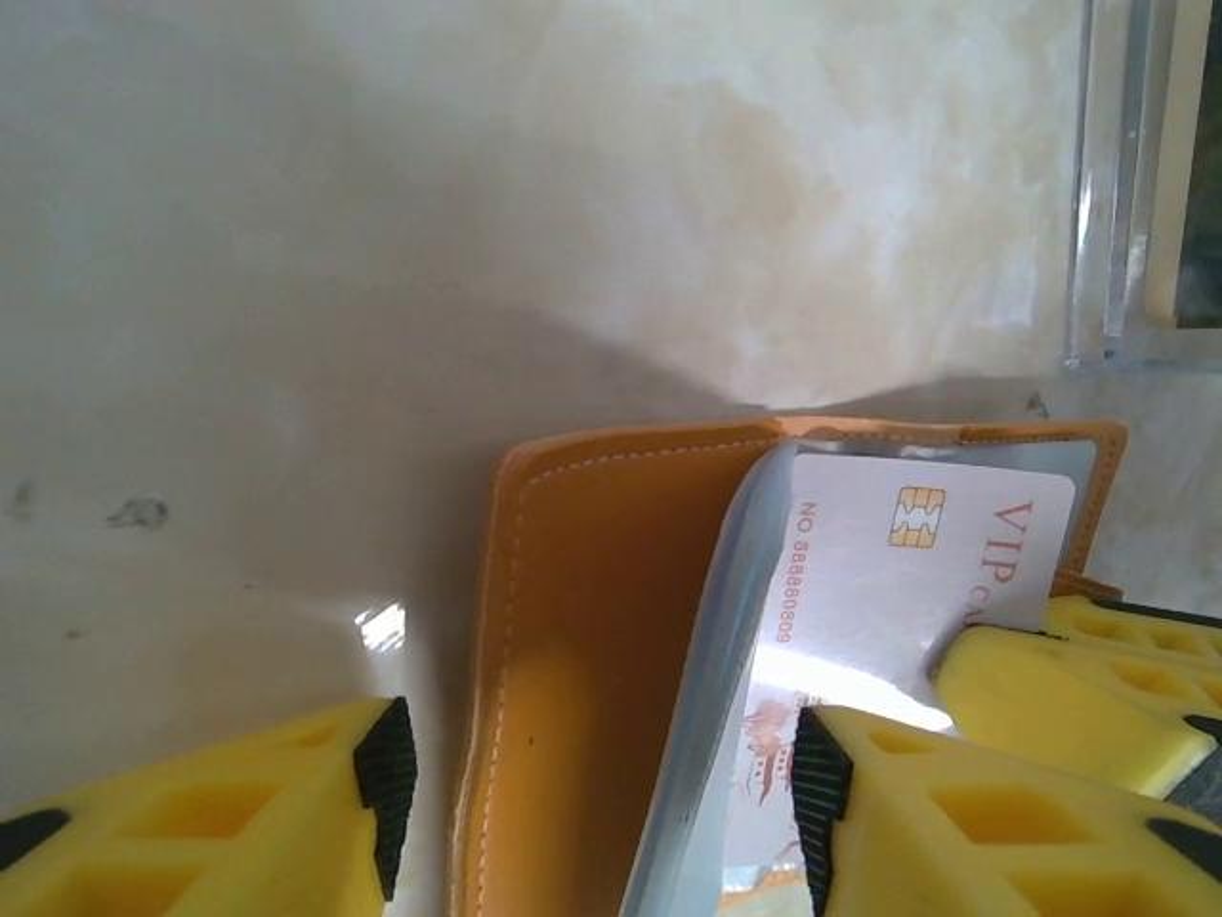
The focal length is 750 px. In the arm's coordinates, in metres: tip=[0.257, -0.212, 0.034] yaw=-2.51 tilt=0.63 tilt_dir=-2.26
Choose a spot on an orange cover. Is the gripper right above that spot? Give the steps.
Orange cover: at (573, 612)
Spot straight below the gripper: (529, 670)
Offset right in the picture: about 0.008 m
Offset up in the picture: about 0.007 m
Picture right, in the arm's axes = (cos(yaw), sin(yaw)) = (cos(-2.51), sin(-2.51)) = (-0.807, -0.590)
Picture up, in the arm's axes = (-sin(yaw), cos(yaw)) = (0.590, -0.807)
Move = offset right * picture right + offset up * picture up = 0.008 * (-0.807, -0.590) + 0.007 * (0.590, -0.807) = (-0.002, -0.010) m
Goal = tip + move = (0.257, -0.212) + (-0.002, -0.010) = (0.255, -0.222) m
Length of the move = sqrt((-0.002)^2 + (-0.010)^2) = 0.010 m
Lined up (within 0.02 m)? 0.010 < 0.02, so yes
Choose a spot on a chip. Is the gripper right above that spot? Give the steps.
Chip: at (919, 514)
Spot straight below the gripper: (529, 670)
Offset right in the picture: about 0.069 m
Offset up in the picture: about 0.014 m
Picture right, in the arm's axes = (cos(yaw), sin(yaw)) = (cos(-2.51), sin(-2.51)) = (-0.807, -0.590)
Picture up, in the arm's axes = (-sin(yaw), cos(yaw)) = (0.590, -0.807)
Move = offset right * picture right + offset up * picture up = 0.069 * (-0.807, -0.590) + 0.014 * (0.590, -0.807) = (-0.047, -0.052) m
Goal = tip + move = (0.257, -0.212) + (-0.047, -0.052) = (0.210, -0.264) m
Length of the move = sqrt((-0.047)^2 + (-0.052)^2) = 0.070 m
Lined up (within 0.02 m)? 0.070 >= 0.02, so no
